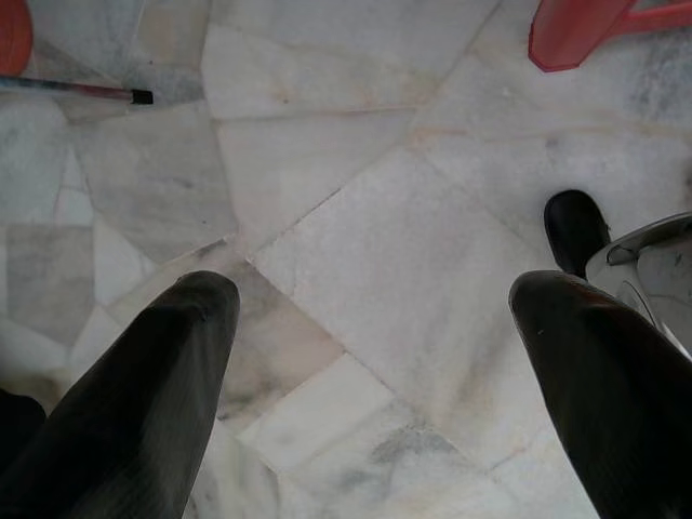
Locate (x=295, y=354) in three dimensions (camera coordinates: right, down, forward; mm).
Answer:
(-97, 168, 774)

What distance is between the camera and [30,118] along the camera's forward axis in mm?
874

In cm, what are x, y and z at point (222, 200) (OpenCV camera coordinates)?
(-22.3, -10.0, 76.1)

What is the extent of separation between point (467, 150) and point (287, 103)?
29.1 centimetres

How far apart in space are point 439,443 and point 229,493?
460 millimetres

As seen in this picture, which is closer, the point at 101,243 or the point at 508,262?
the point at 508,262

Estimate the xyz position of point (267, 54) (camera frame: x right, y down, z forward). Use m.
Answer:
(-0.131, -0.321, 0.690)

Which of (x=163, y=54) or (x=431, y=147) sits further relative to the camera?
(x=163, y=54)

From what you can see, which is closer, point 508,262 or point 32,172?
point 508,262

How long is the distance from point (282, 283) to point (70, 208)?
48.8 centimetres

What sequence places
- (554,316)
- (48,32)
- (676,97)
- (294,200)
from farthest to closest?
(48,32)
(294,200)
(676,97)
(554,316)

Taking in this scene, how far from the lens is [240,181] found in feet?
2.440

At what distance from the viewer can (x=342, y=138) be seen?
67.8 cm

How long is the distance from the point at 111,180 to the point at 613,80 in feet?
2.767

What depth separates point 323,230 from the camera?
0.714 meters

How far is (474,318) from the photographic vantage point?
67.1 centimetres

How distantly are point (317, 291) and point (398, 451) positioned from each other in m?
0.309

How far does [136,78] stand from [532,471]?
0.940m

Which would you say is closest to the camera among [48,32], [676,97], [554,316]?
[554,316]

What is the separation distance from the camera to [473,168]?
0.633 meters

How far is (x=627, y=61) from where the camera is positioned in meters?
0.562

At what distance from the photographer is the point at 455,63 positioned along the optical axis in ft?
2.012

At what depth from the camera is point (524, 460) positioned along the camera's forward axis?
0.691 meters
